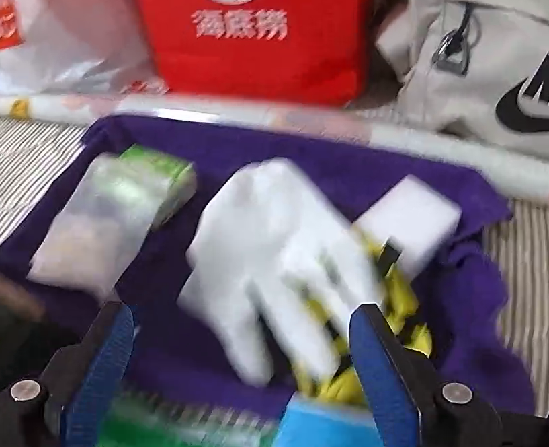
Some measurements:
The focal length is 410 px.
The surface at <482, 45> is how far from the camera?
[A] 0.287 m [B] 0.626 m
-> A
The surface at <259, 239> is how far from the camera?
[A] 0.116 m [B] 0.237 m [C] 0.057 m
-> B
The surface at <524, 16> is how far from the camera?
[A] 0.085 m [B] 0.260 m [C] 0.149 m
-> B
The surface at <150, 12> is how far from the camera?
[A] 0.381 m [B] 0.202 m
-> A
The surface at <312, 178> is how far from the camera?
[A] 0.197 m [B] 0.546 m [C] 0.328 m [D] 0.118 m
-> C
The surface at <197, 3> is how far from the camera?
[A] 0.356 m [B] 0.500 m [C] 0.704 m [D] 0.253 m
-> A
